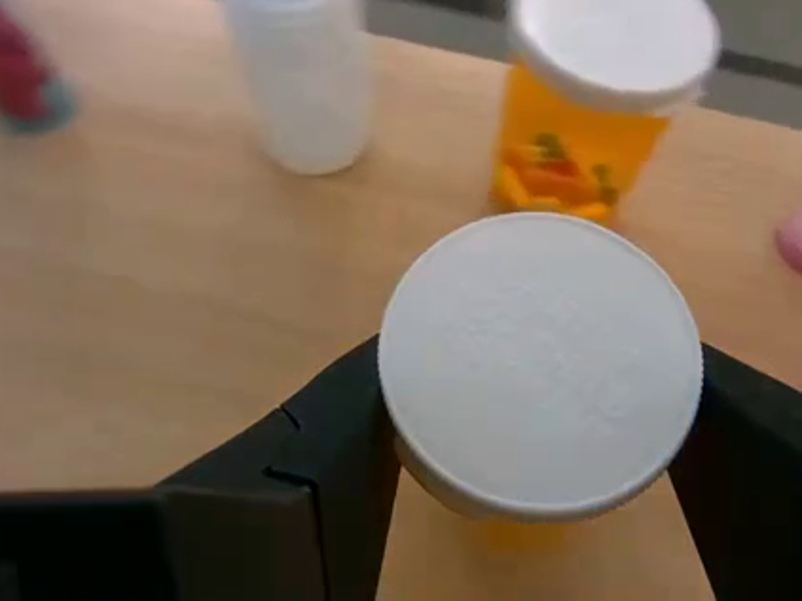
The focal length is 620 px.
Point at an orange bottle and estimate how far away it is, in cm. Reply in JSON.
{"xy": [611, 23], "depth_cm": 13.1}
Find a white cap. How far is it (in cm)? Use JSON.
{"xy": [539, 347], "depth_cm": 8.7}
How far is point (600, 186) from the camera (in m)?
0.16
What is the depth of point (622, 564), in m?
0.14
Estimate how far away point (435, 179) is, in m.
0.19
